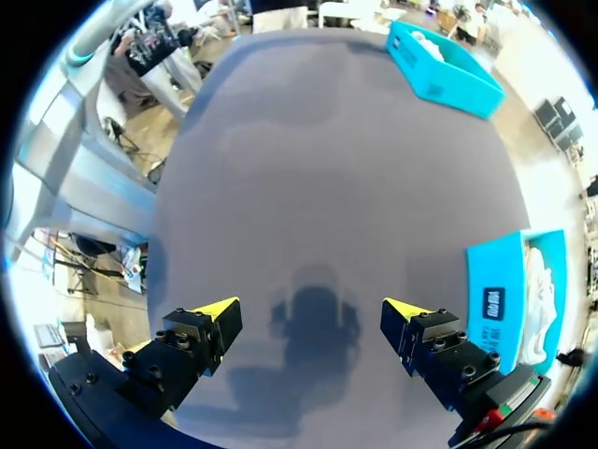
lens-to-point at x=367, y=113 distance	0.368 m.
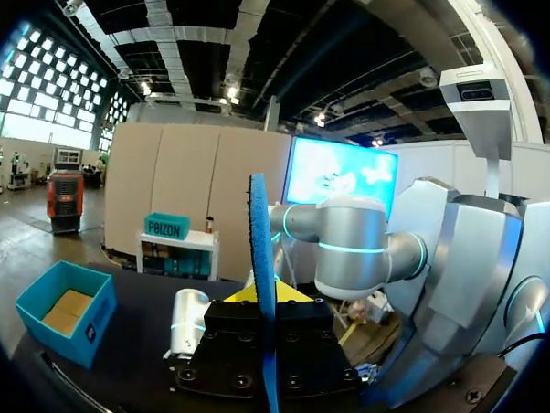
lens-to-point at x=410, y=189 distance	0.441 m.
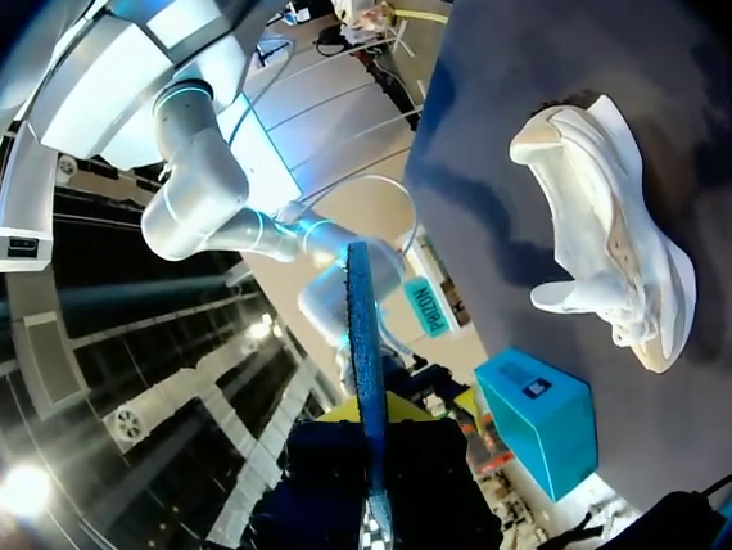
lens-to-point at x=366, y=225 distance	2.205 m.
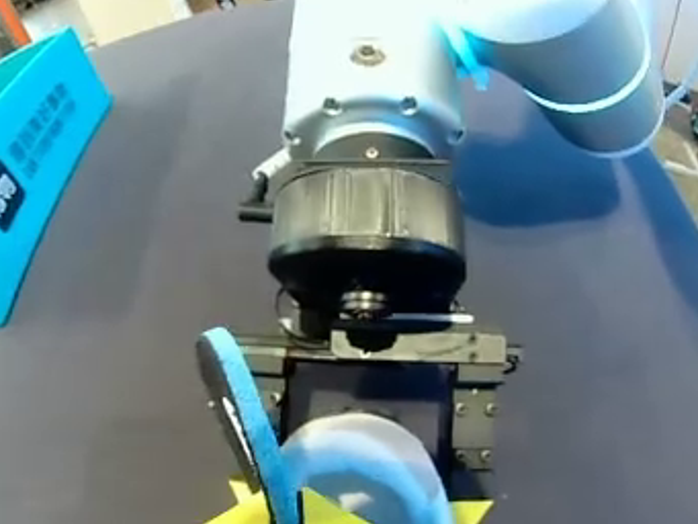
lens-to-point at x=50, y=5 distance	3.913 m.
